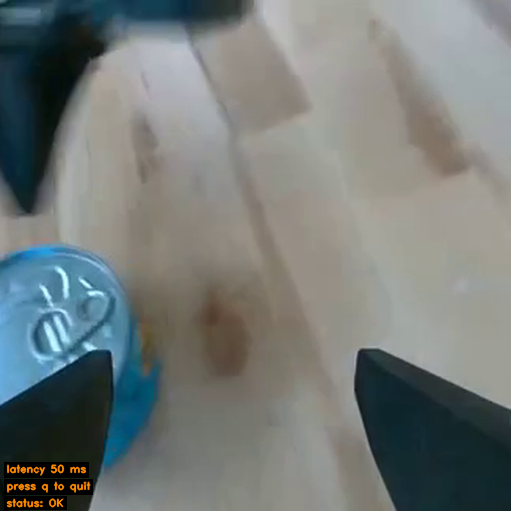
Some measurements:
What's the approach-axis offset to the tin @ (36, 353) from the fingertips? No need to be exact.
2 inches
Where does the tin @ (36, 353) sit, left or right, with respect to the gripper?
Left
